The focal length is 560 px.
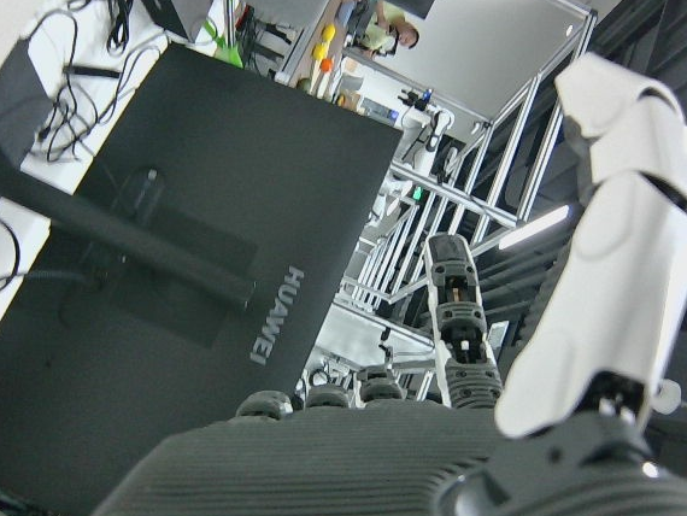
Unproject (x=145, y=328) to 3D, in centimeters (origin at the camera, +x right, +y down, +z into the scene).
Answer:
(-20.9, 7.4, 58.9)

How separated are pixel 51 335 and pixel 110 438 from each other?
0.126 meters

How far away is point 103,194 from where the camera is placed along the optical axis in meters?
0.628

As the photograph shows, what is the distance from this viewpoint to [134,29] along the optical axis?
824 mm

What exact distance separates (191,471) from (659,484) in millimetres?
62

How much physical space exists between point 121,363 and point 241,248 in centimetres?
17.3

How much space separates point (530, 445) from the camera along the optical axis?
75mm

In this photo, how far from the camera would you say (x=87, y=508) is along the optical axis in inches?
21.57

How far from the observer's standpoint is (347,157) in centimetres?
66.3

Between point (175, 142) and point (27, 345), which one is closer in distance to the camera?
point (27, 345)

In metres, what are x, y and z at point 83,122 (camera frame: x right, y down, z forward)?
(-0.347, -0.181, 0.748)

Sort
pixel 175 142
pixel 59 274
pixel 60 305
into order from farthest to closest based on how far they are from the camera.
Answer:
pixel 175 142, pixel 60 305, pixel 59 274

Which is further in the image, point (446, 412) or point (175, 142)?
point (175, 142)

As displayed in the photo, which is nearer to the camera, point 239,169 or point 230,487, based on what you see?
point 230,487

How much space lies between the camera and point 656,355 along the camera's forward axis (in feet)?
0.250

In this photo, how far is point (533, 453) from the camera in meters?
0.074

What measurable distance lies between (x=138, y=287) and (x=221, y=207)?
125 mm

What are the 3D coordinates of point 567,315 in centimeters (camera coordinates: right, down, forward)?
(3.3, 0.8, 8.3)

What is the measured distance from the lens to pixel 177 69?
68.8 cm

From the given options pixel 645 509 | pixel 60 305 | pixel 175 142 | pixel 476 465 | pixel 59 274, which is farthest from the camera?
pixel 175 142

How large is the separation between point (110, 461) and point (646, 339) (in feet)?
1.926

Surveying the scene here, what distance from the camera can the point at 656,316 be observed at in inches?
3.08

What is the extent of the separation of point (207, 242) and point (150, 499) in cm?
55.6
